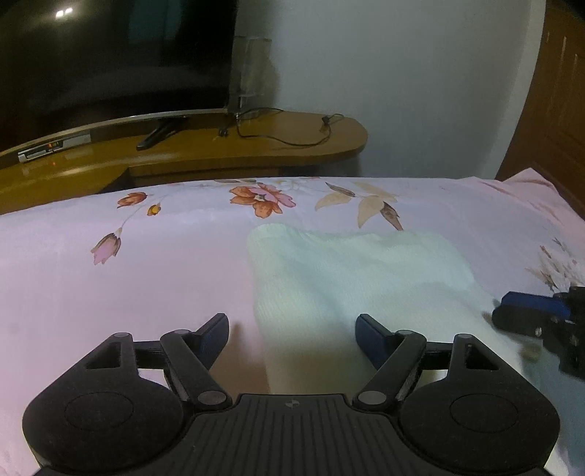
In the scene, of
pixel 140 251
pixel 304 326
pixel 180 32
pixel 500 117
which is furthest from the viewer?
pixel 500 117

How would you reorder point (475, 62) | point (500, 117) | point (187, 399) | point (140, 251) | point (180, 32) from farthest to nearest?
point (500, 117) → point (475, 62) → point (180, 32) → point (140, 251) → point (187, 399)

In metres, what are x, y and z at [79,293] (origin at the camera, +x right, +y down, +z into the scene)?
(-0.164, 0.032, 0.155)

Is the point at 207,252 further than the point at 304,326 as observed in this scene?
Yes

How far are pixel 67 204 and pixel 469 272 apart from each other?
42.1 cm

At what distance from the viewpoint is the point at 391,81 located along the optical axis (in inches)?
35.93

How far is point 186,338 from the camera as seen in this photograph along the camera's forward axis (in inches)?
3.80

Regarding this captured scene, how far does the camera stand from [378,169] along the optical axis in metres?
1.199

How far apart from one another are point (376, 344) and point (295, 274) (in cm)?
6.7

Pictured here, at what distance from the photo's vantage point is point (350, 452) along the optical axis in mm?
43

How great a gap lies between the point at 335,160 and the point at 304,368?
0.610 meters

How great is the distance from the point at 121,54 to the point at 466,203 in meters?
0.792

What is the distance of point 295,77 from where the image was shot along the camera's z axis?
0.822 meters

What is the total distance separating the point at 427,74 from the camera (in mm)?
915

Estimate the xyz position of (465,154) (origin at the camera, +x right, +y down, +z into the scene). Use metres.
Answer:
(0.972, -0.553, 1.288)

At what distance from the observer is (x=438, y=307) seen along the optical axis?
0.542ft

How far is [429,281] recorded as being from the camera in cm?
18.7

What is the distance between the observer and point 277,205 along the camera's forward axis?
28.1 cm

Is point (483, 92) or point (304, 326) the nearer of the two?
point (304, 326)

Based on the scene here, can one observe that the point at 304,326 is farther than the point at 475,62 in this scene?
No

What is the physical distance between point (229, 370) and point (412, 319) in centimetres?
11.6

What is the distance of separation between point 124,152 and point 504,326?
719 mm

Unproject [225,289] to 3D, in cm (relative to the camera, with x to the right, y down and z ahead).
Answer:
(-5.1, 2.8, 18.9)
